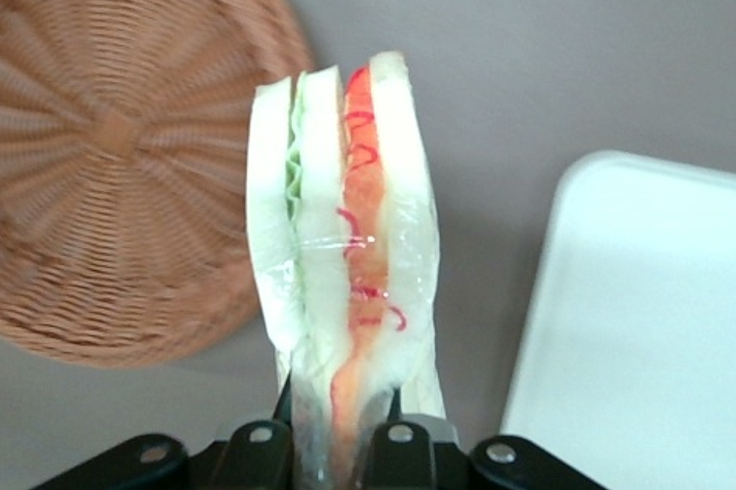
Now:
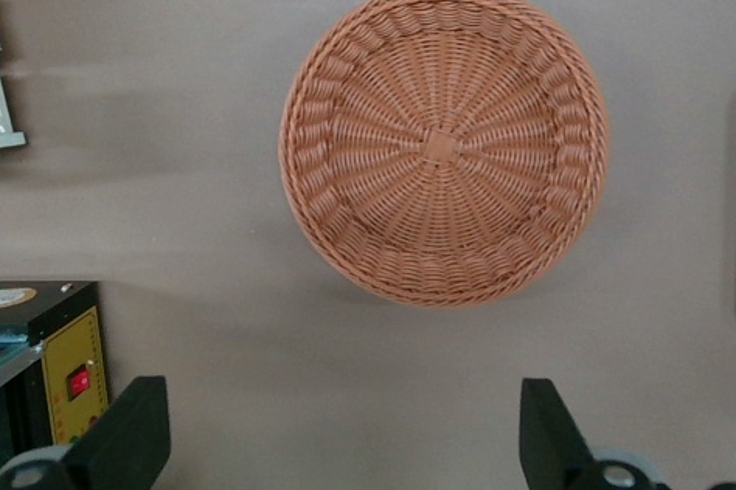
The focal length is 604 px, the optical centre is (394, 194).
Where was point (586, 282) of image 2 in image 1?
hidden
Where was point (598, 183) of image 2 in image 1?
hidden
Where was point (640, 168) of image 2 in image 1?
hidden
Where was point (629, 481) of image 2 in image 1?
on the gripper
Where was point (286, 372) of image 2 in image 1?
out of view
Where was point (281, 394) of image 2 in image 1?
out of view
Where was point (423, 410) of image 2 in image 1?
hidden
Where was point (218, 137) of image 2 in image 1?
out of view
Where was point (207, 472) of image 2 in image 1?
out of view
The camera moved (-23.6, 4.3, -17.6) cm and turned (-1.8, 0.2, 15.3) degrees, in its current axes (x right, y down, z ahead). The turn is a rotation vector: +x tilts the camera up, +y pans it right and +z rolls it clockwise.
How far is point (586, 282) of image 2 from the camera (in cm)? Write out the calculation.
Same point in image 1: hidden, so can't triangulate
Depth ≈ 61.0 cm
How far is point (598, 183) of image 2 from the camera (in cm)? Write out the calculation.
Same point in image 1: hidden, so can't triangulate
Depth ≈ 53.3 cm
